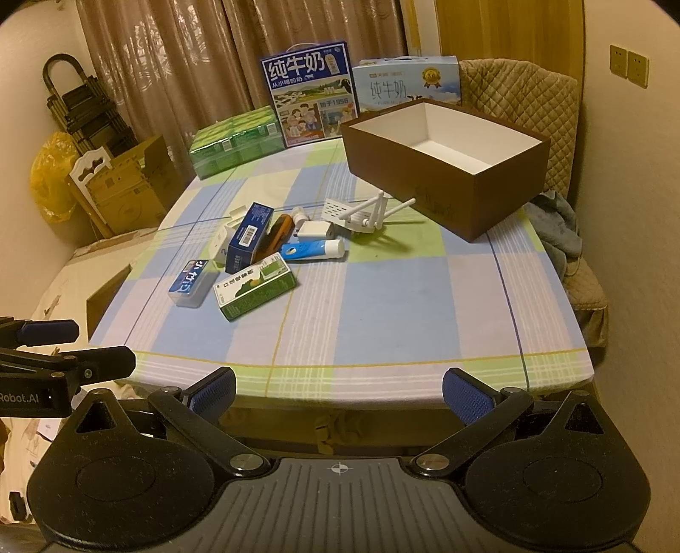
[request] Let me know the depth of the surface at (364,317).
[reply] 39.1 cm.
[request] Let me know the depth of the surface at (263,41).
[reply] 127.8 cm.
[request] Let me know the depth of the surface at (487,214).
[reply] 42.7 cm.
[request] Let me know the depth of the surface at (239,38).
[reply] 121.1 cm.
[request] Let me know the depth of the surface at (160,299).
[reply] 49.3 cm.
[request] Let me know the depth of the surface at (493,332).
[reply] 33.8 cm.
